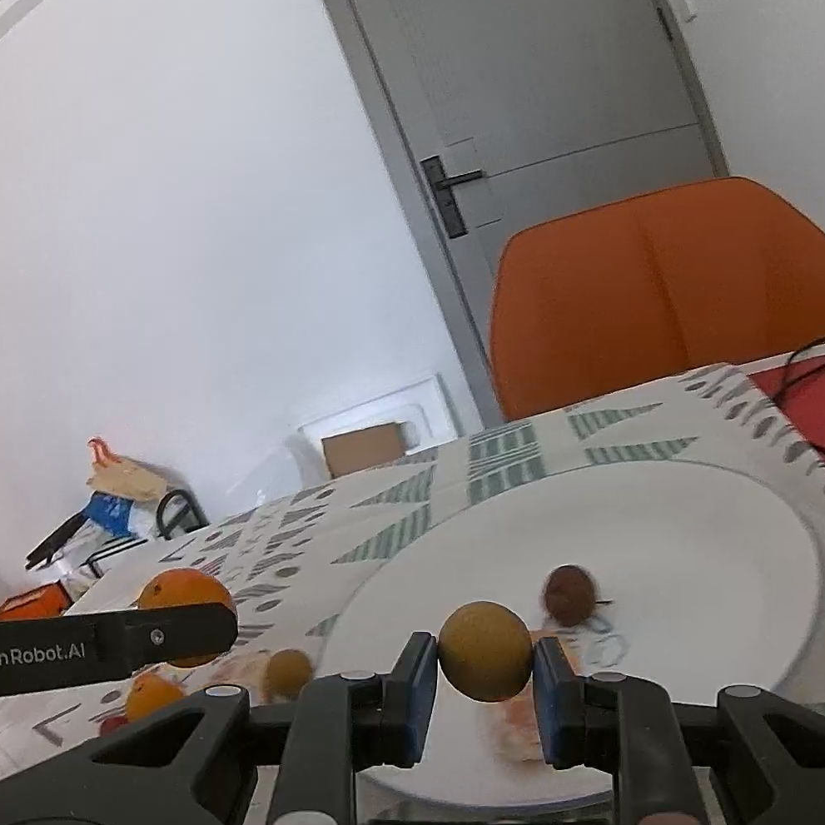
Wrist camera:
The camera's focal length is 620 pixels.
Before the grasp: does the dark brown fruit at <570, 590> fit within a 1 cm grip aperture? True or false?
False
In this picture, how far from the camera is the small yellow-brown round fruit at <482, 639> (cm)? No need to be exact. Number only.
13
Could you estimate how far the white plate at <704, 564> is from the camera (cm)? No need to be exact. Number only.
26
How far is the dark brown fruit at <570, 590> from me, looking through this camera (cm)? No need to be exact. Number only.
27
